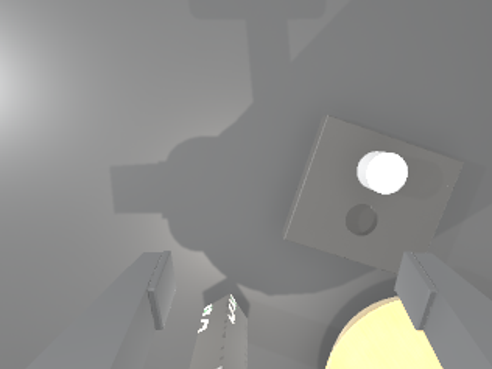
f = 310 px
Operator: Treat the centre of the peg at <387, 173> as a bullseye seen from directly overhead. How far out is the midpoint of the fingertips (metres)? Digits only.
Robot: 0.060
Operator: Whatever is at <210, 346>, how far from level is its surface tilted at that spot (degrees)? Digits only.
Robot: 90
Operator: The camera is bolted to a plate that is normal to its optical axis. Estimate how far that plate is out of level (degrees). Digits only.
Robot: 9
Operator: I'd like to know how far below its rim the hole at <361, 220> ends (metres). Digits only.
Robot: 0.005
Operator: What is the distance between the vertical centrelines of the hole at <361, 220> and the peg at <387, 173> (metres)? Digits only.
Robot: 0.027
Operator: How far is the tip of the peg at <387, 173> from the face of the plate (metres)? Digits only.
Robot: 0.014
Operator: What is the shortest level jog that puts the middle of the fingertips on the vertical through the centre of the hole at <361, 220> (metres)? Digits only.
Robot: 0.048
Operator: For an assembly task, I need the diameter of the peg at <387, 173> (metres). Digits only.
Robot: 0.020
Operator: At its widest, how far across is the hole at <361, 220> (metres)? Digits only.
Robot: 0.018
